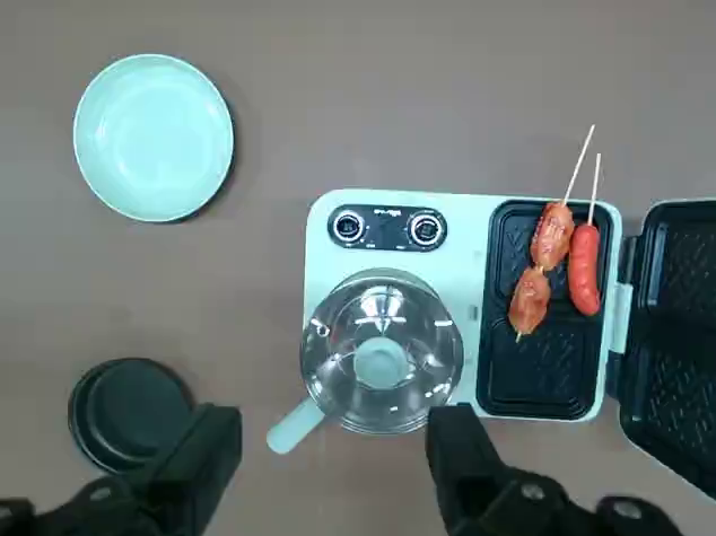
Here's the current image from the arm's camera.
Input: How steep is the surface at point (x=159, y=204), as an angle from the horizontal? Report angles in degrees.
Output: 20
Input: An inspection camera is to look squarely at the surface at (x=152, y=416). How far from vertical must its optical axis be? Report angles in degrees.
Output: 4
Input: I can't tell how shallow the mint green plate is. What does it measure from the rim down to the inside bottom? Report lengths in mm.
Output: 16
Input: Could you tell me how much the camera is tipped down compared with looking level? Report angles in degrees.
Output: 84
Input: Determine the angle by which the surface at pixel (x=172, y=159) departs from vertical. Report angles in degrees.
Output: 89
